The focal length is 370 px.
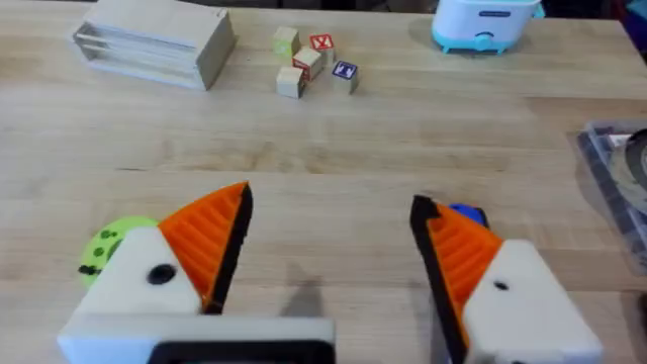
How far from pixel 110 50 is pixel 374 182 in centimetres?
41.7

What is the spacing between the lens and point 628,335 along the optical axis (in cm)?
37.1

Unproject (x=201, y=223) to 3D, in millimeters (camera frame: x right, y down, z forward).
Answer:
(-52, 20, 153)

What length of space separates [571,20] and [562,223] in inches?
15.63

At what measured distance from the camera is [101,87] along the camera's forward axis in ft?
1.691

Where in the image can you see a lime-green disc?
(110, 247)

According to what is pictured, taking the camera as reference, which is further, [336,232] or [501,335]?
[336,232]

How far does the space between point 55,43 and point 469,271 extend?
0.667 m

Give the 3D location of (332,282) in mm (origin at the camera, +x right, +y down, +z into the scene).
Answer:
(4, 112, 390)

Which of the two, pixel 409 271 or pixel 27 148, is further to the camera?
pixel 27 148

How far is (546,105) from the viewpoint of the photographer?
525mm

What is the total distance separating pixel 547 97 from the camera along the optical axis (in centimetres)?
53.3

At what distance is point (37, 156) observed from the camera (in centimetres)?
45.7

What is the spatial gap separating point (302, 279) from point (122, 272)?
285 millimetres

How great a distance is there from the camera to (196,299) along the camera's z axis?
0.372ft

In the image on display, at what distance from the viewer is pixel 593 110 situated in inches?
20.61

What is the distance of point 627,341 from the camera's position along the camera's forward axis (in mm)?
368

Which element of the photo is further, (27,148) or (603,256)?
(27,148)
